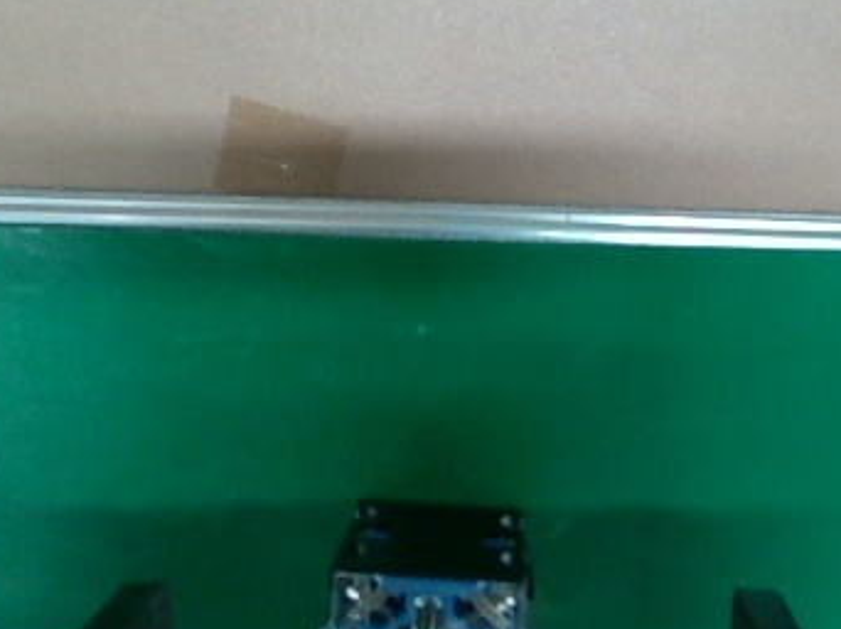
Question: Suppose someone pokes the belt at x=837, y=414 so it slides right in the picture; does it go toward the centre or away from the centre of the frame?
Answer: away from the centre

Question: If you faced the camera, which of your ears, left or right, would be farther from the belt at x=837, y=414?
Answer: right

